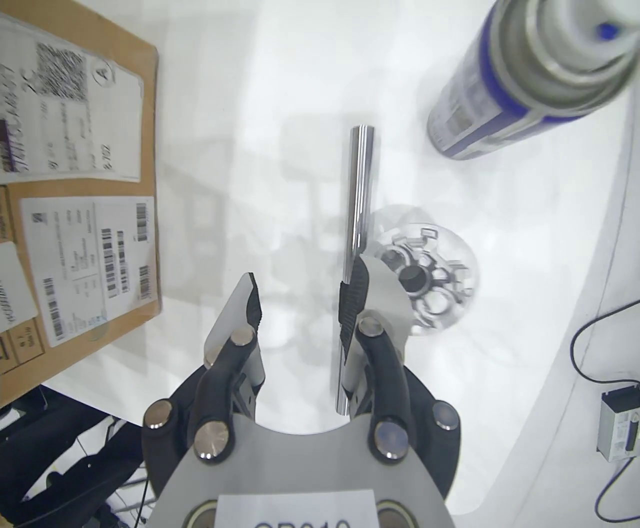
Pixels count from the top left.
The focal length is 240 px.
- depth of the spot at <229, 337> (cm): 8.6
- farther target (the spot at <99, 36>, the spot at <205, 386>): spot at <99, 36>
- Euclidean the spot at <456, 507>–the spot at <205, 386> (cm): 33.3
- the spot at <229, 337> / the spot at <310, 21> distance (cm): 20.3
